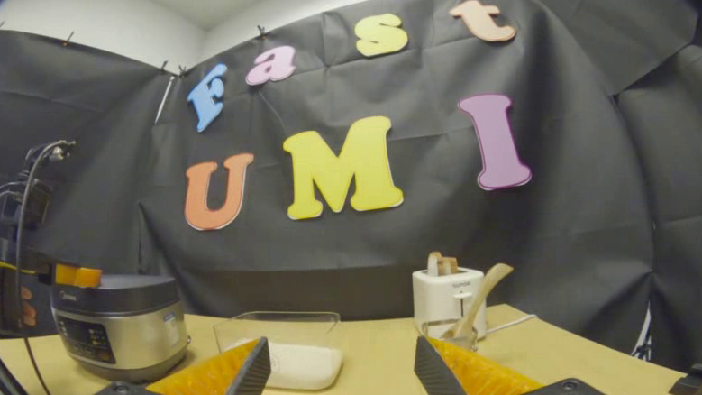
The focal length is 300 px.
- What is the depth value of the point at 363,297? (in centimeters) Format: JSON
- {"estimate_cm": 77.2}
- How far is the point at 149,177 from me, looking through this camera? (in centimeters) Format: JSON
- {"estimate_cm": 112.3}
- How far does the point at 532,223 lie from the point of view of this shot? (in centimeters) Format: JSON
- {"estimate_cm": 68.6}
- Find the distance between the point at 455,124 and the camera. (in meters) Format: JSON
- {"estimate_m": 0.795}
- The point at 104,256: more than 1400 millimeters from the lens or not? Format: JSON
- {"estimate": false}
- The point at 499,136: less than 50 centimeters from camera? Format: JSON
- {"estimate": false}
